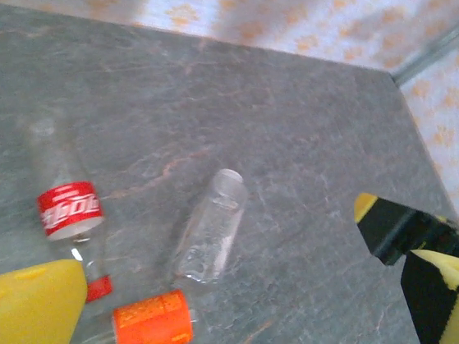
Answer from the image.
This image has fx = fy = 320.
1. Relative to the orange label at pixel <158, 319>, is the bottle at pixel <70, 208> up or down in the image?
up
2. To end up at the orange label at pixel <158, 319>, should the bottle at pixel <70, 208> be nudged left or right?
right
